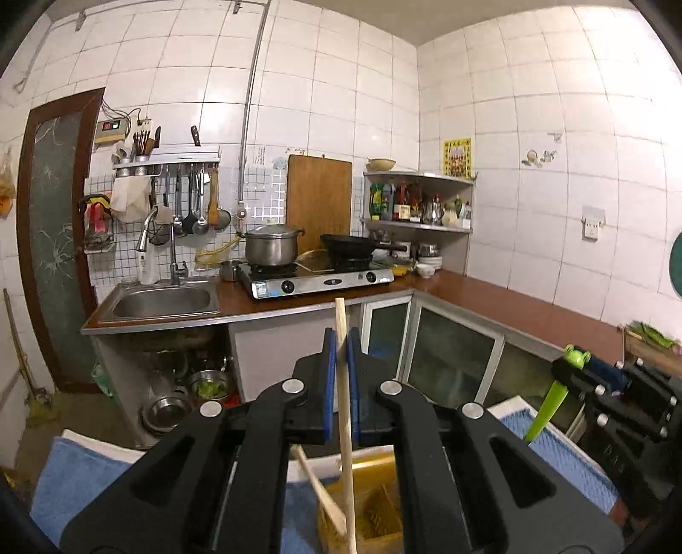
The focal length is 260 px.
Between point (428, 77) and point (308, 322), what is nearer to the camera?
point (308, 322)

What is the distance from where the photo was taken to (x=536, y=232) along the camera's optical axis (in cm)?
118.7

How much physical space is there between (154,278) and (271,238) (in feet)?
2.314

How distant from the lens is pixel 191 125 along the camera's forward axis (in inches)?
42.90

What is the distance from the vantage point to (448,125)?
160.9cm

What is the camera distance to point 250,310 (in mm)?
938

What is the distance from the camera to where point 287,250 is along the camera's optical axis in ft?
3.768

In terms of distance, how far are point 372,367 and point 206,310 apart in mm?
969

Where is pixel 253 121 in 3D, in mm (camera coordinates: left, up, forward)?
(492, 847, 1257)

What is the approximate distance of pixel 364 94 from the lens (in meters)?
1.555

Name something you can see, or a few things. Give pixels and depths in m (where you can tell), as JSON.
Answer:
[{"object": "steel sink", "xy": [162, 301], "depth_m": 0.941}, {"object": "yellowish wooden box", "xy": [375, 507]}, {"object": "brown L-shaped counter", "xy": [490, 298], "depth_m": 1.198}, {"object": "lidded pot", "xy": [271, 247], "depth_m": 1.102}, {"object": "pale wooden chopstick", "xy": [345, 409]}, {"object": "gas stove", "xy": [316, 279], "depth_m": 1.113}]

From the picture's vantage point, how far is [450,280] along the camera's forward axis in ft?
4.962

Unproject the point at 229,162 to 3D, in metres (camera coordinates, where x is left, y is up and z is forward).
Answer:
(0.604, 0.592, 1.252)

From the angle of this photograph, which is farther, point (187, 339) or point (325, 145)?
point (325, 145)

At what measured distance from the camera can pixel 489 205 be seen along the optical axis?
1.442m

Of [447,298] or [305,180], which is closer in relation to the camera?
[447,298]

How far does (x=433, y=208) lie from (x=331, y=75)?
1.119 metres

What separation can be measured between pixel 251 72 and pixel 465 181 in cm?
147.8
